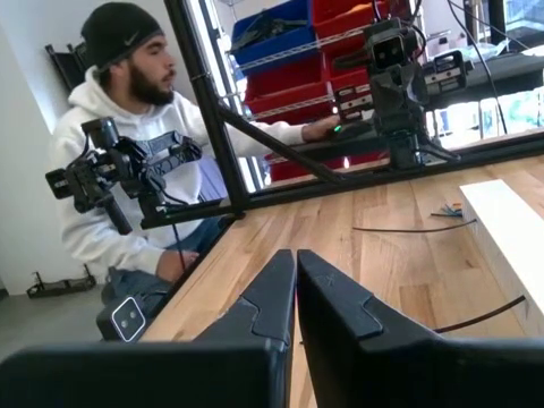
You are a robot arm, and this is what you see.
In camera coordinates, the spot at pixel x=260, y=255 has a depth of 0.57 m.
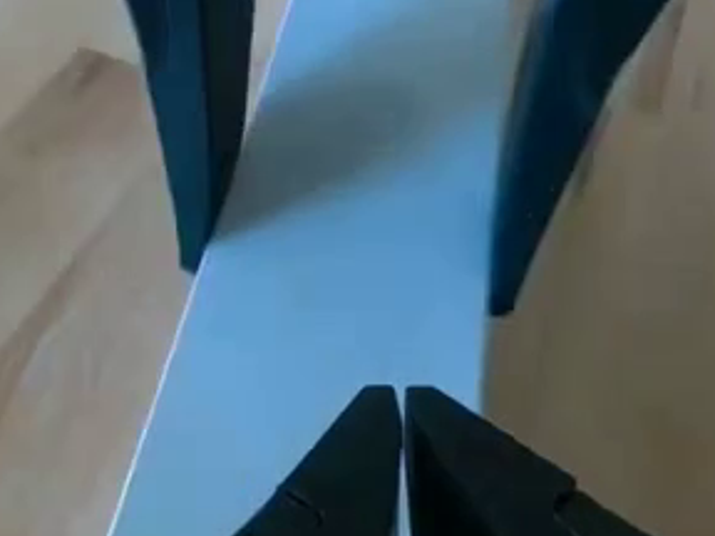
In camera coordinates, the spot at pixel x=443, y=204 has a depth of 0.15 m.
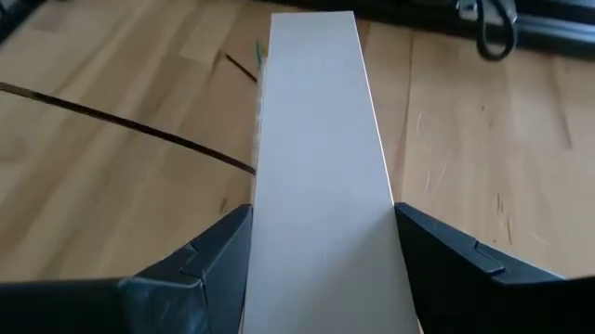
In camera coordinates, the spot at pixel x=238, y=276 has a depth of 0.08 m.
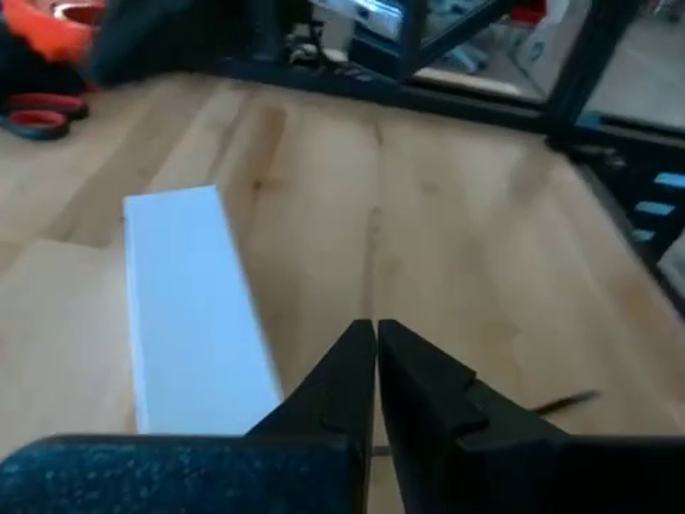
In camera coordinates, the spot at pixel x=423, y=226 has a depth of 0.38 m.
